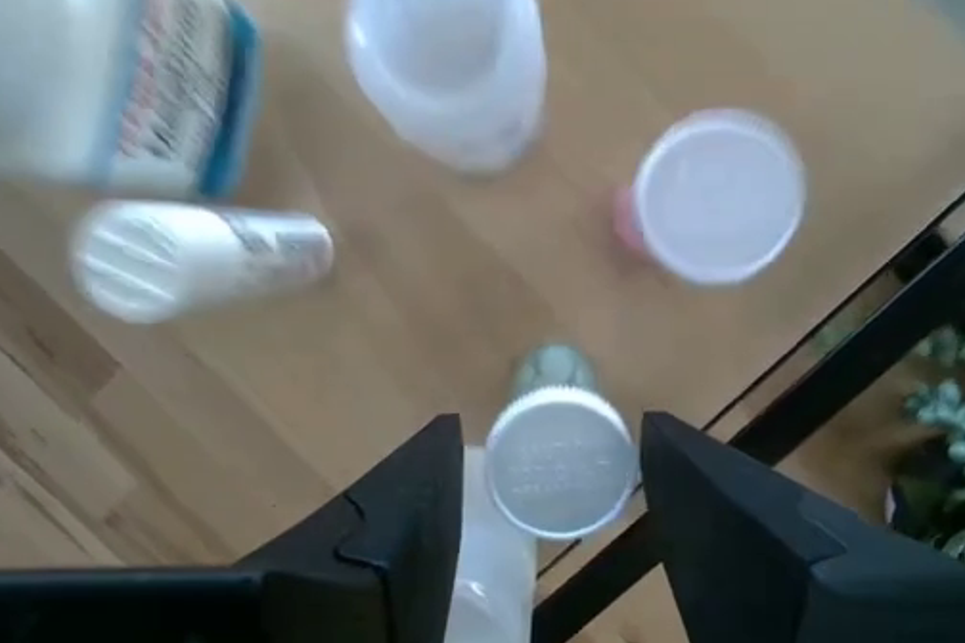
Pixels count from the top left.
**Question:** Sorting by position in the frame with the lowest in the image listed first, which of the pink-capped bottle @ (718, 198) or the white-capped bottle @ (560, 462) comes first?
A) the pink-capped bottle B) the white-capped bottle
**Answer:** B

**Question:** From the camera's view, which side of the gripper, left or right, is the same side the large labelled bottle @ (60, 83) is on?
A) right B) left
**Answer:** B

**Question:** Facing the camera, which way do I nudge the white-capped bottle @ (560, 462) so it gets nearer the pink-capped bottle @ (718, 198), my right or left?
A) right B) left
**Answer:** B

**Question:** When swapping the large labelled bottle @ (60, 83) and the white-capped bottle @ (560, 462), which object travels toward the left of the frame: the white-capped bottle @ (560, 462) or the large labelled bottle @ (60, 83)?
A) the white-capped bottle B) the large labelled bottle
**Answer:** A

